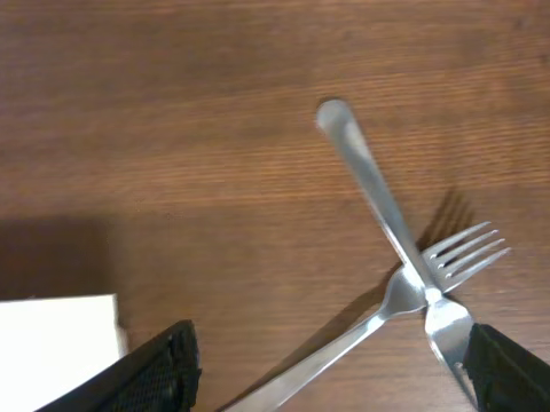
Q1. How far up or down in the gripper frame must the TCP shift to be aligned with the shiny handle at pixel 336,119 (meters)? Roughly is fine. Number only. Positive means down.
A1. -0.03

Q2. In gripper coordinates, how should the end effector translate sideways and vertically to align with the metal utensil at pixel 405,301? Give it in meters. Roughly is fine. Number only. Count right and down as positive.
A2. 0.04, 0.06

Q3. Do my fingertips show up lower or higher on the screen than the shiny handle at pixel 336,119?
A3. Lower

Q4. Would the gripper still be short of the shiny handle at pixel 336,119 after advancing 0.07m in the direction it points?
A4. Yes

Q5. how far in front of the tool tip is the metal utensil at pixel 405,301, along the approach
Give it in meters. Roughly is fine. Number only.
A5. 0.09

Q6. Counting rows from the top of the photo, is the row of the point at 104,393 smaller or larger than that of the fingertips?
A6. Larger

